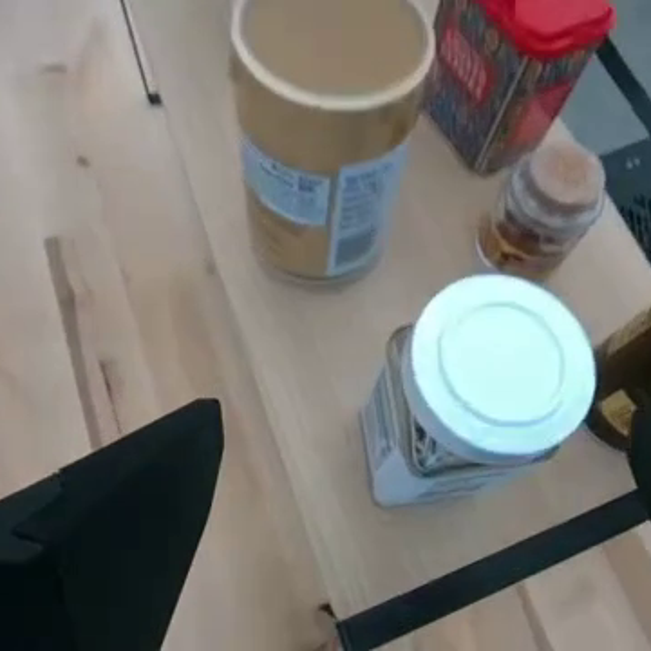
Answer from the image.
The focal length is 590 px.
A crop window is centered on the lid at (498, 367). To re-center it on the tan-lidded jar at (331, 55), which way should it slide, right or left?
Left.
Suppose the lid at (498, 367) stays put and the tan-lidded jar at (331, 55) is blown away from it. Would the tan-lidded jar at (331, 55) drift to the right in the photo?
No.
